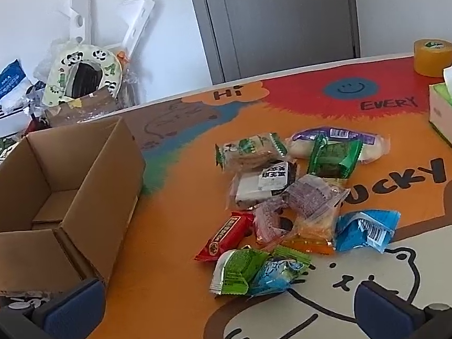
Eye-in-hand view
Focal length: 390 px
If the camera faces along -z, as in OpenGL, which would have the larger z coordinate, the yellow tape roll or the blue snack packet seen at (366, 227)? the blue snack packet
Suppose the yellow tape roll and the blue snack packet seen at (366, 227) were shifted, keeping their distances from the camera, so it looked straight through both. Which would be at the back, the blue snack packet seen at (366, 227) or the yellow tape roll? the yellow tape roll
